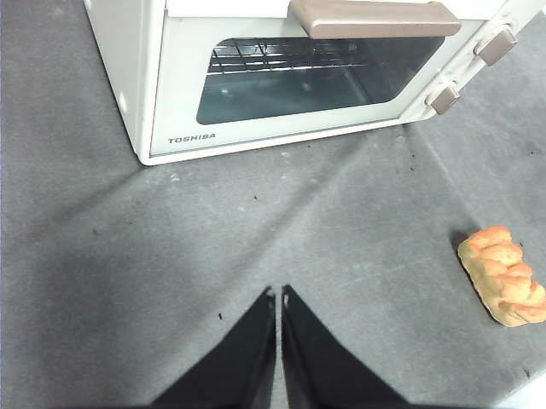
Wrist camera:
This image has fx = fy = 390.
Guess how far the flat beige bar handle seen at (374, 15) is from the lens. Give it in inches. Reply in plain English. Answer: It's 9.8 inches away.
Say the depth of the dark grey felt-like table mat seen at (112, 282). Give it in inches. Reply in plain English. Answer: Roughly 12.1 inches from the viewpoint.
which of pixel (175, 73) and pixel (365, 94) does the camera see from farther away
Reply in plain English. Answer: Pixel (365, 94) is more distant.
What distance is pixel (202, 262) from the camera at (inches)? Reply in plain English. Answer: 13.3 inches.
Tell me if pixel (315, 74) is beyond 10 inches from the camera. Answer: Yes.
Which one is less deep in the scene, pixel (278, 333) or pixel (167, 330)? Reply in plain English. Answer: Closer: pixel (278, 333)
How far does the camera sit from pixel (77, 336) (inches)? Reply in plain English. Answer: About 11.1 inches from the camera.
I'd like to know the distance between the flat beige bar handle seen at (374, 15) and the dark grey felt-like table mat seen at (112, 282). Give it in inches. Reply in plain English. Answer: Best guess: 10.7 inches.
